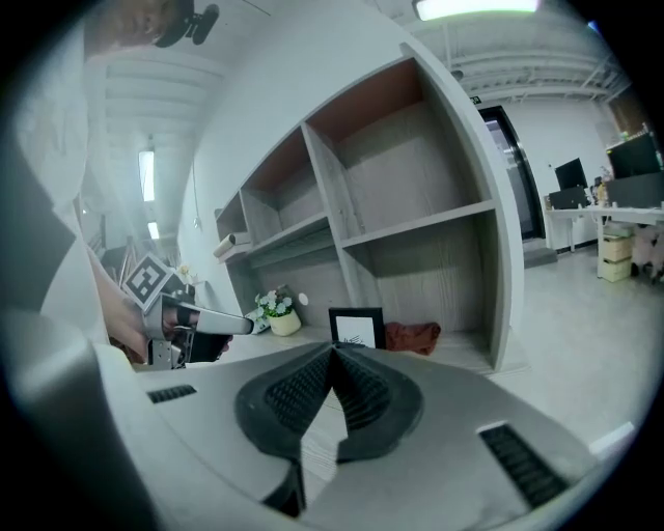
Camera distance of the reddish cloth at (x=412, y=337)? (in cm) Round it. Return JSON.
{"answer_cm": 32}
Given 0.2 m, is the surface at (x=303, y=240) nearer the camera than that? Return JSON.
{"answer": false}
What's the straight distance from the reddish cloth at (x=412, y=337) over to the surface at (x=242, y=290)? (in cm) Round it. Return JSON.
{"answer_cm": 74}
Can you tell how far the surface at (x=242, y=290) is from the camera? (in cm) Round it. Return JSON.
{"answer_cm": 70}
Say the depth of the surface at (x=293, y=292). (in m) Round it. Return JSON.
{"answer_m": 0.62}
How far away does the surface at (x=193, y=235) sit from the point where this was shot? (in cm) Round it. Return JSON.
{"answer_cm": 156}
